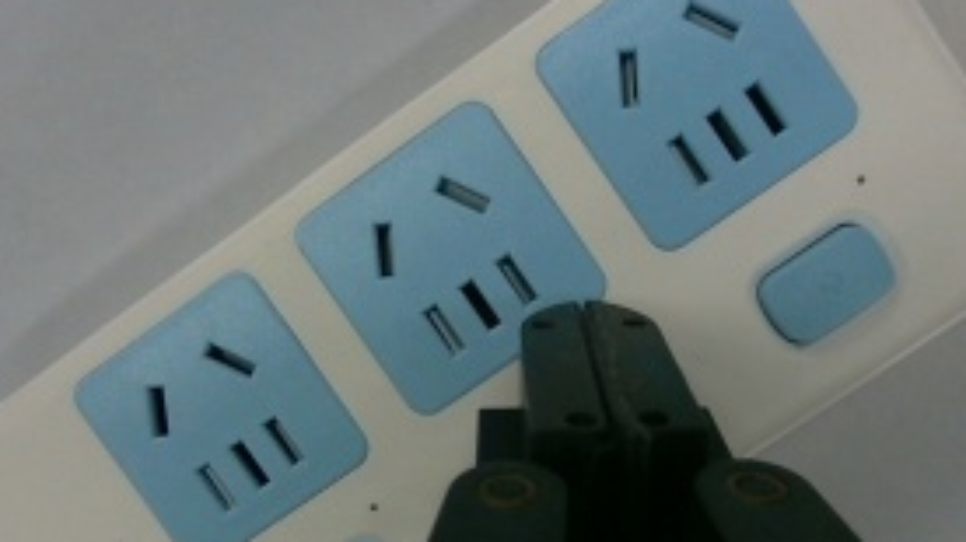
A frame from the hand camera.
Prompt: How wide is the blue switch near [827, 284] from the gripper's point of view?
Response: In reality, the blue switch near [827, 284] is 12mm wide.

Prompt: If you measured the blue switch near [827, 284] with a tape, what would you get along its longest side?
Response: In the real world, the longest dimension of the blue switch near [827, 284] is about 18mm.

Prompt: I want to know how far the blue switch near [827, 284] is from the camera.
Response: Along the camera's viewing axis, the blue switch near [827, 284] is 107mm out.

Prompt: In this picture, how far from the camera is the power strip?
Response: Looking through the camera, the power strip is about 107mm away.

